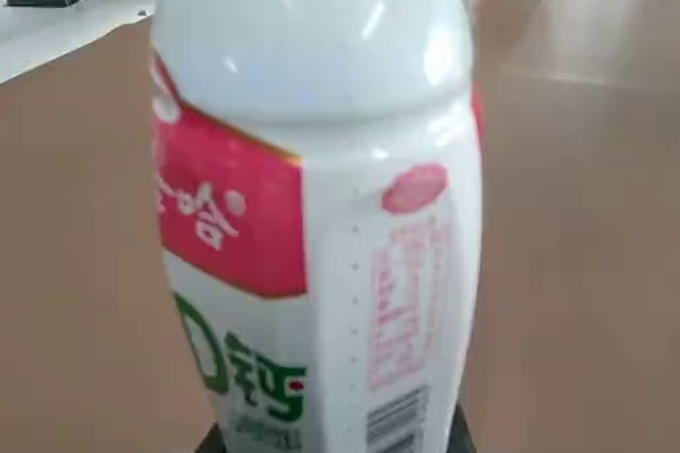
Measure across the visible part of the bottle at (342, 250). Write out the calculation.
True size ≈ 5.0 cm
Endpoints: (164, 250), (478, 250)
Size in the image = 478 − 164 = 314 px
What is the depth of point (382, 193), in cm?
6.6
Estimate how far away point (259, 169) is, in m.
0.063
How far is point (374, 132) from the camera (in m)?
0.064
